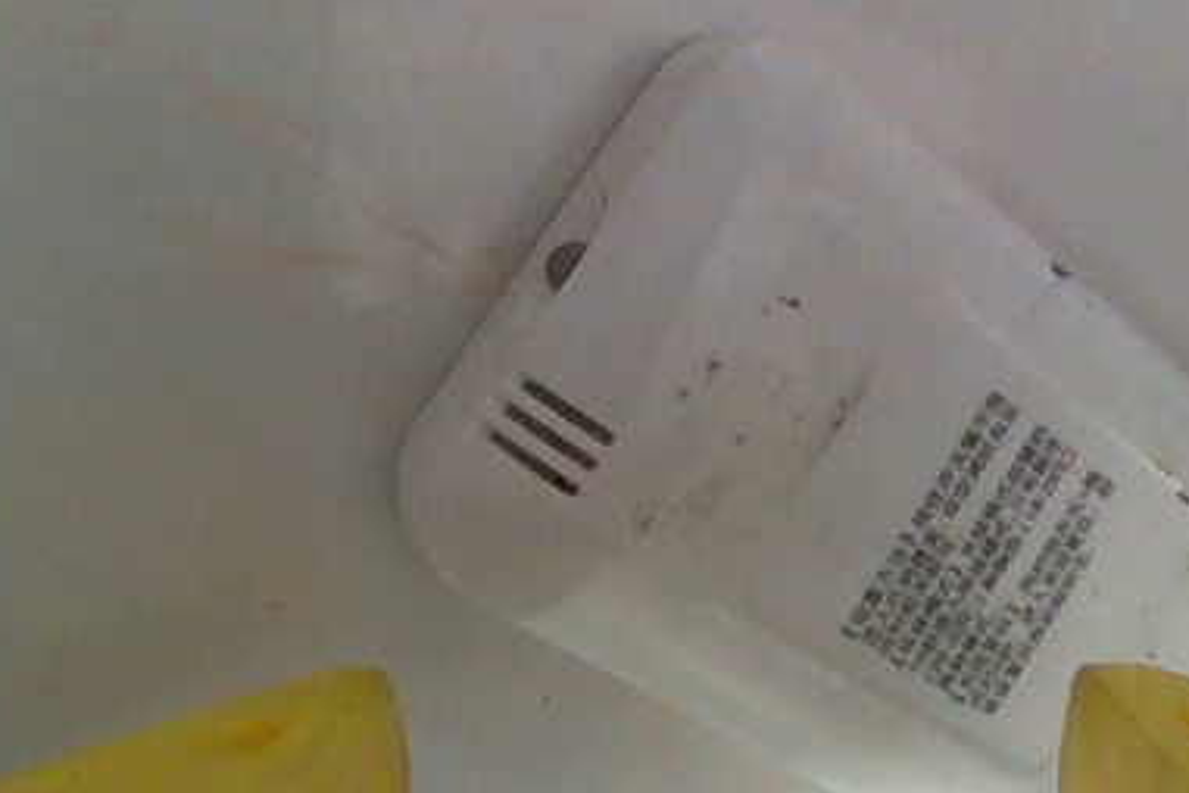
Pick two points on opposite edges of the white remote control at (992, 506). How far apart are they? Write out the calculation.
True size ≈ 5.2 cm
Edges: (781, 764), (1136, 332)
Apparent size = √((1136 − 781)² + (764 − 332)²) = 559 px
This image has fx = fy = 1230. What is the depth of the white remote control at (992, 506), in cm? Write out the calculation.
Distance from the camera = focal length × true size / apparent size = 1230 × 5.2 / 559 = 11.4 cm
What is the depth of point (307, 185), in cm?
9.9
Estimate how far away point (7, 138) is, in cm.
9.0
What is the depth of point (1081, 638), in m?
0.119
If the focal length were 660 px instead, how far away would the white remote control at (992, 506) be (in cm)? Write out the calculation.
Distance from the camera = focal length × true size / apparent size = 660 × 5.2 / 559 = 6.1 cm
